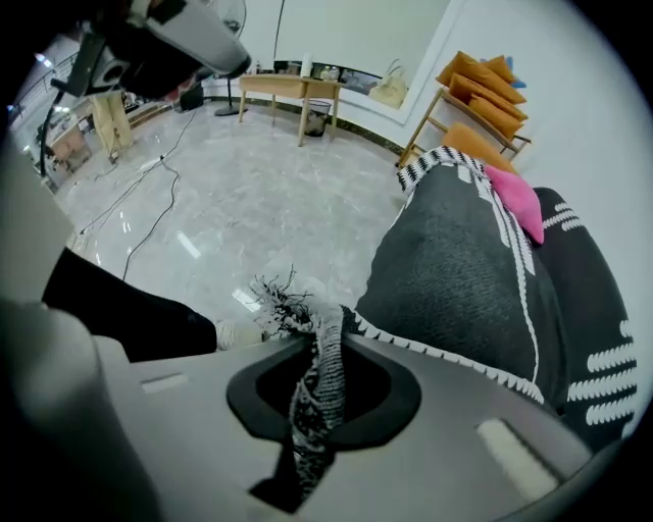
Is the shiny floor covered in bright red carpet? No, the floor is a shiny, pale grey surface with no red carpet.
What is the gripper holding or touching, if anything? Black-and-white fabric with a frayed end
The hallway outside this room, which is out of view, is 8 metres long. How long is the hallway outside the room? The hallway is 8 metres long.
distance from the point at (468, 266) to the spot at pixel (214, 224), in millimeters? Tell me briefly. Close to 739 mm.
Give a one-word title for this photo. Textiles
